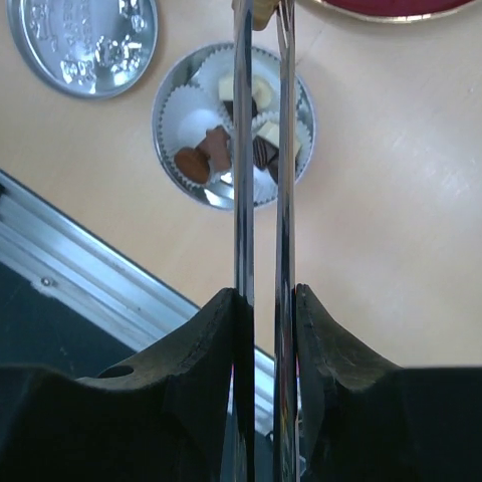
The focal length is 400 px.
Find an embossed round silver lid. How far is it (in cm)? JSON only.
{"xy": [89, 47], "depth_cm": 36.3}
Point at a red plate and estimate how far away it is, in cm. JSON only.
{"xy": [375, 14], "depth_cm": 32.8}
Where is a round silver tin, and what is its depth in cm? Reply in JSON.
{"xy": [216, 195], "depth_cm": 35.5}
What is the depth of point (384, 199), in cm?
38.6
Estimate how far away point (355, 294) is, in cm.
41.7
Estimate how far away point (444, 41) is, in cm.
34.3
